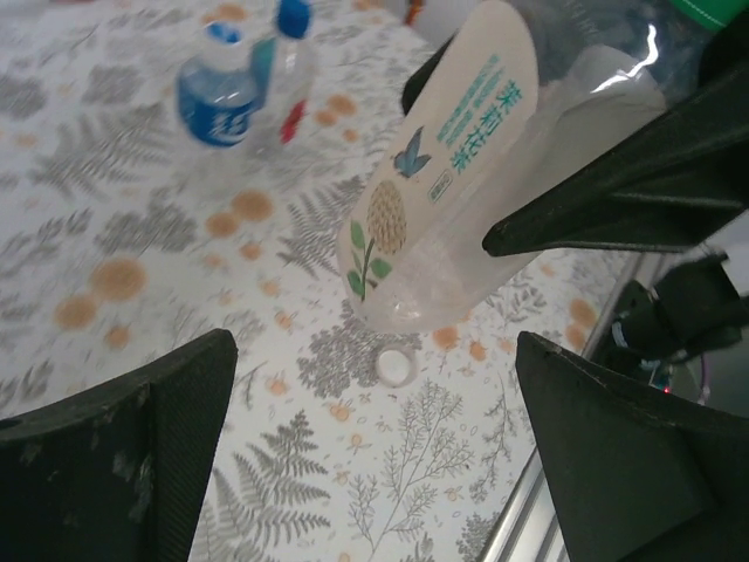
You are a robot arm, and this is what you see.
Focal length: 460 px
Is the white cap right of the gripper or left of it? right
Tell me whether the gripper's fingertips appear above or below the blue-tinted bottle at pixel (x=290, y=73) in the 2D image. Below.
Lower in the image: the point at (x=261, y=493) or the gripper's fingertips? The point at (x=261, y=493).
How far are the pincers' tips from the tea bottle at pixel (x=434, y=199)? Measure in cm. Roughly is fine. 5
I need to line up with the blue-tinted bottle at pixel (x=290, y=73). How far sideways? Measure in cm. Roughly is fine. 8 left
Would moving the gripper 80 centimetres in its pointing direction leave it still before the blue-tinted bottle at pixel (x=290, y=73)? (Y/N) N.
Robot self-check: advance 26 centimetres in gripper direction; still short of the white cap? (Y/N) N.
